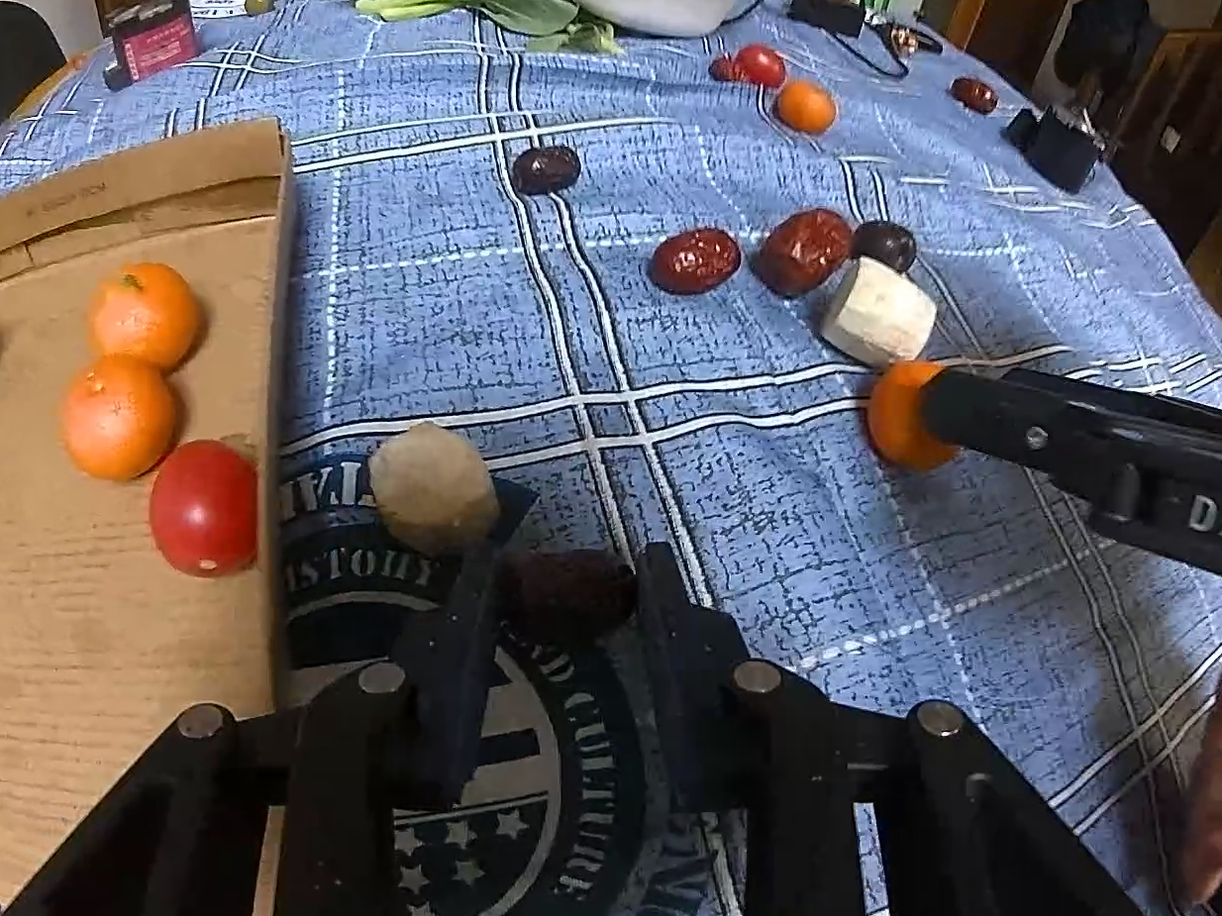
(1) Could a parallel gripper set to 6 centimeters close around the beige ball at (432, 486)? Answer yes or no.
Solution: Yes
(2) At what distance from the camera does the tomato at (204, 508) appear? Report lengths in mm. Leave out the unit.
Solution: 110
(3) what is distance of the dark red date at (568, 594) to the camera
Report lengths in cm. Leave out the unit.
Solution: 11.4
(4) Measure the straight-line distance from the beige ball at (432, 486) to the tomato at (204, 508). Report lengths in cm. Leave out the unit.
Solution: 5.1
